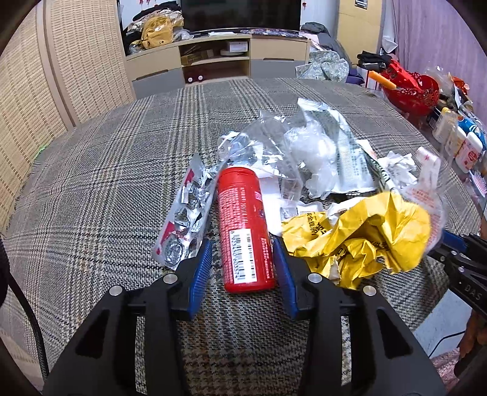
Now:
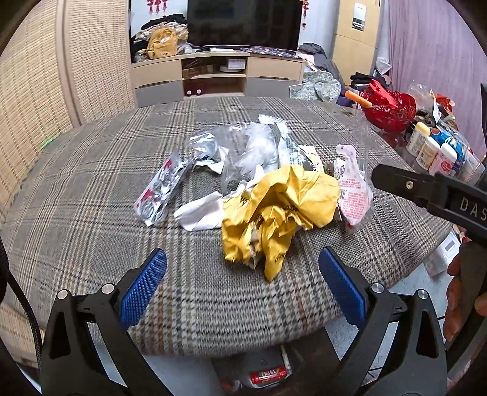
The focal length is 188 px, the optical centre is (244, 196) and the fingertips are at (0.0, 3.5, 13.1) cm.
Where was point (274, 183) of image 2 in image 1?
[371, 214]
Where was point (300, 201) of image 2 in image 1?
[394, 239]
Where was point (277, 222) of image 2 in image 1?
[365, 260]
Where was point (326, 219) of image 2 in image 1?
[413, 263]
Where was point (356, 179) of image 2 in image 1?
[430, 194]
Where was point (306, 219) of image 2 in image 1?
[395, 262]
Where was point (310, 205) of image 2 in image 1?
[402, 245]
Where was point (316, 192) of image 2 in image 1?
[411, 230]
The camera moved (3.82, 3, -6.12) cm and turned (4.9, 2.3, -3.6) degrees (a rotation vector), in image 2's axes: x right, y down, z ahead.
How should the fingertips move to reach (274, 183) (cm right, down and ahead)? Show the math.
Match in image 1: (371, 214)
Lens distortion: too large to triangulate
Depth by eye ≈ 13.1 cm
Right of the camera = (x - centre x) · depth / focal length = (274 - 244) · 13.1 / 188 = 2.1 cm
Down from the camera = (y - centre y) · depth / focal length = (183 - 196) · 13.1 / 188 = -0.9 cm
From the fingertips = (right, down, depth) - fingertips = (2.1, -0.9, 13.1) - (0.0, 3.5, 13.1) = (2.1, -4.4, 0.0) cm
Between the fingers? no
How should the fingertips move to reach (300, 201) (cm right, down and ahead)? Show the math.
Match in image 1: (394, 239)
Lens distortion: too large to triangulate
Depth by eye ≈ 13.4 cm
Right of the camera = (x - centre x) · depth / focal length = (300 - 244) · 13.4 / 188 = 4.0 cm
Down from the camera = (y - centre y) · depth / focal length = (201 - 196) · 13.4 / 188 = 0.4 cm
From the fingertips = (right, down, depth) - fingertips = (4.0, 0.4, 13.4) - (0.0, 3.5, 13.1) = (4.0, -3.1, 0.3) cm
Between the fingers? no
